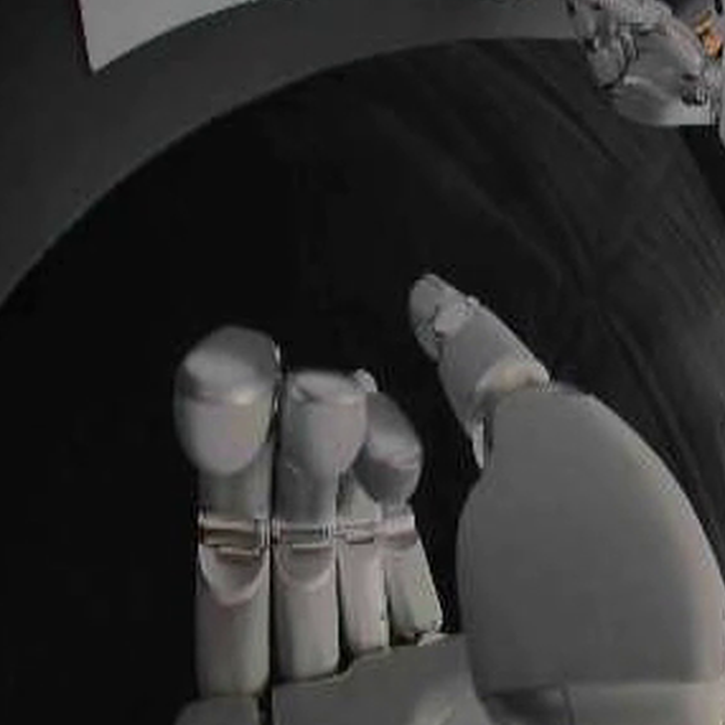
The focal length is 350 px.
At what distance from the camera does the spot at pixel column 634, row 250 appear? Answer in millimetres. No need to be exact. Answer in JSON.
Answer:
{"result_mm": 984}
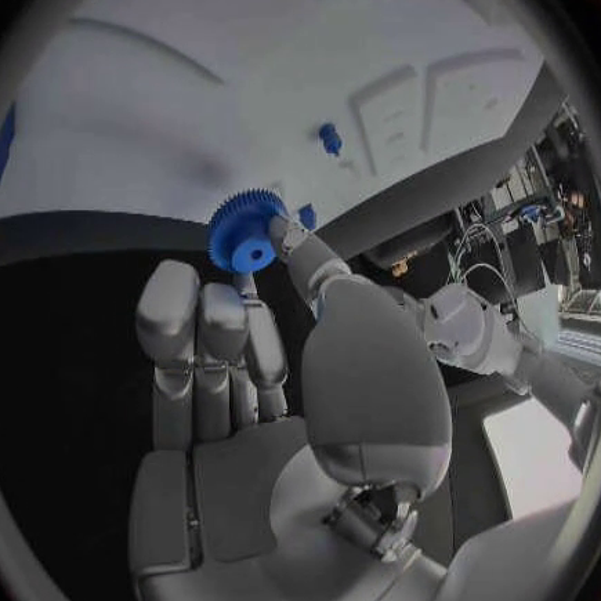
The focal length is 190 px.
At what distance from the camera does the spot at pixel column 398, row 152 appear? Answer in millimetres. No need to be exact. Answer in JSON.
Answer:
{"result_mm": 163}
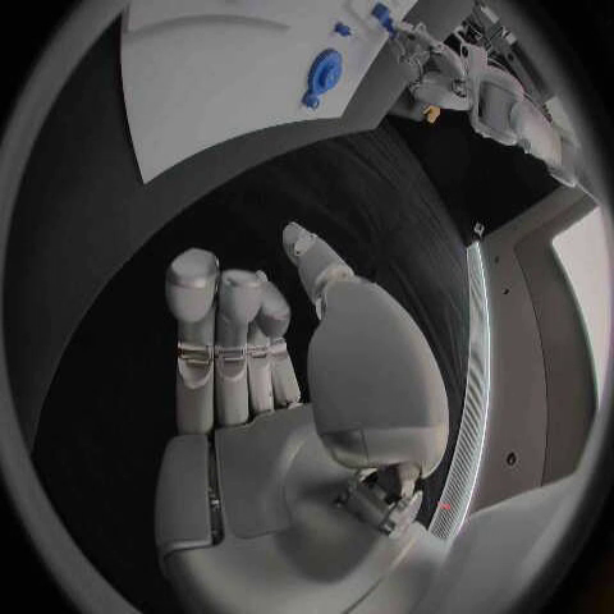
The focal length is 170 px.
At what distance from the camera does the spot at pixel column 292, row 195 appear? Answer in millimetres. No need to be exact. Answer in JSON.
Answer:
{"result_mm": 793}
